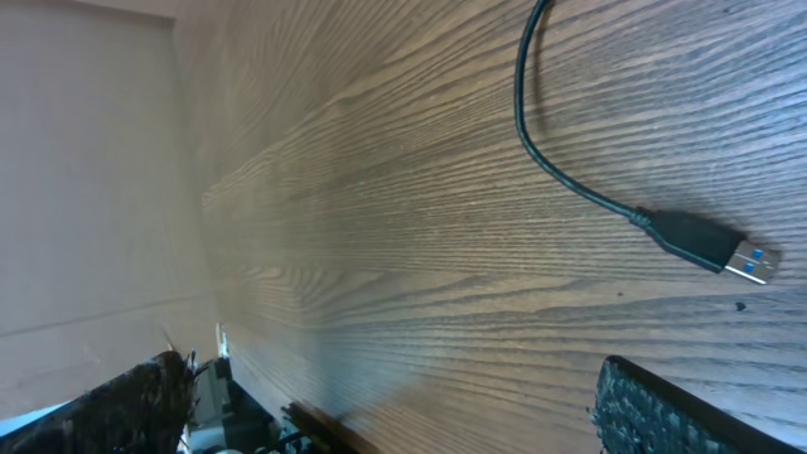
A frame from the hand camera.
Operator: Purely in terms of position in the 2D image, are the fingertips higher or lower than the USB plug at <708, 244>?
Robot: Lower.
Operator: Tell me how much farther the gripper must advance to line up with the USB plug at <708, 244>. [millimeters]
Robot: 66 mm.
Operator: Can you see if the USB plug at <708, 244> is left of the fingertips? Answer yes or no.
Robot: No.
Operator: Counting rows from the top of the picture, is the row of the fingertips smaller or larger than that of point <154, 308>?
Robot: Larger.
